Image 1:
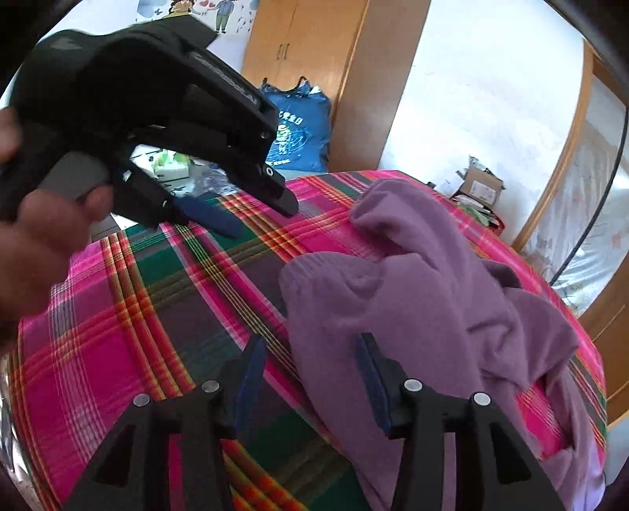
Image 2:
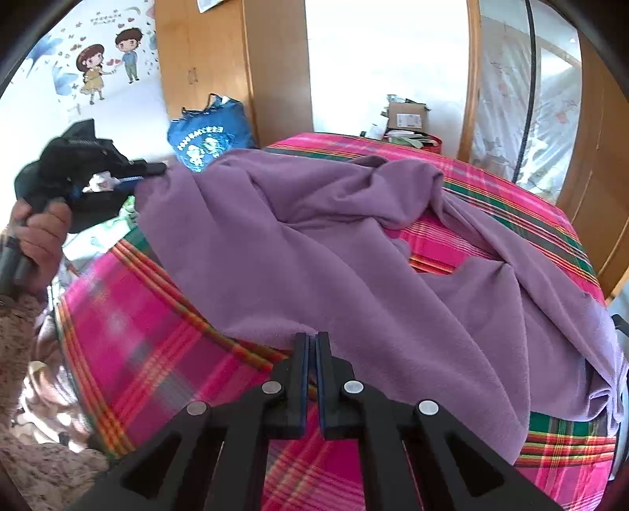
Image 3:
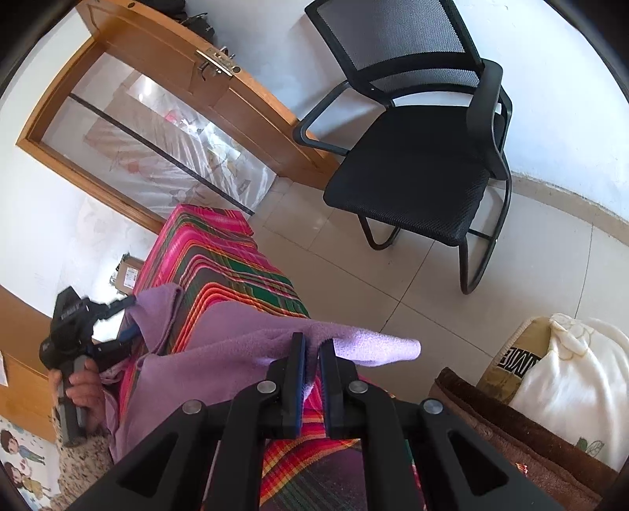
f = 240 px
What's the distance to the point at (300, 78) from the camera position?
792 millimeters

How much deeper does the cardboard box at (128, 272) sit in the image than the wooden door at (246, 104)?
362 millimeters

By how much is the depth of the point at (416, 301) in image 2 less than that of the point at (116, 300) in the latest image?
76 millimeters

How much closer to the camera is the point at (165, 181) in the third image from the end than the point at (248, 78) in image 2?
302 millimeters

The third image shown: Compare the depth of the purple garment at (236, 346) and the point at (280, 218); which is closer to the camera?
the purple garment at (236, 346)

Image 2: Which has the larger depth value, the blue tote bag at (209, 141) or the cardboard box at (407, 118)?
the cardboard box

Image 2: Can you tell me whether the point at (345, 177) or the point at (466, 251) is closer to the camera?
the point at (466, 251)

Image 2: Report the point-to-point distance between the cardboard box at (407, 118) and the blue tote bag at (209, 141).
960 millimeters

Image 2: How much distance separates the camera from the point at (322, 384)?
82 millimeters

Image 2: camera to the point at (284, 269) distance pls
185 millimeters

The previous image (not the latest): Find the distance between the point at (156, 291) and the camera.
222 millimeters

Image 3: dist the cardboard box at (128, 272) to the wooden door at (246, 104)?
1129 millimeters

